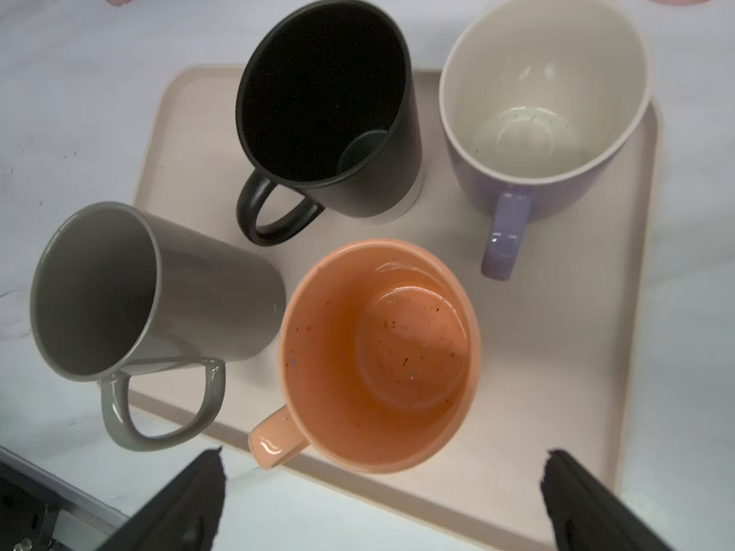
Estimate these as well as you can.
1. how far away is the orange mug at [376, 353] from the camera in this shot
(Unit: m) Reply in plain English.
The camera is separated from the orange mug at [376, 353] by 0.239 meters.
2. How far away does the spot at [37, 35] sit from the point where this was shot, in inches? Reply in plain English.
The range from the camera to the spot at [37, 35] is 16.4 inches.
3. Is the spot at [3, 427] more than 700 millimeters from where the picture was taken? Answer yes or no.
No.
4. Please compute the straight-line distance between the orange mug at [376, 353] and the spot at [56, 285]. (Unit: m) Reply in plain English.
The distance from the orange mug at [376, 353] to the spot at [56, 285] is 0.178 meters.
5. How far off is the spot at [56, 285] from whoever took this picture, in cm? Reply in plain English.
Seen from the camera, the spot at [56, 285] lies at a depth of 19.8 centimeters.
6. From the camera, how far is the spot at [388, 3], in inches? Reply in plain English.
The range from the camera to the spot at [388, 3] is 11.3 inches.
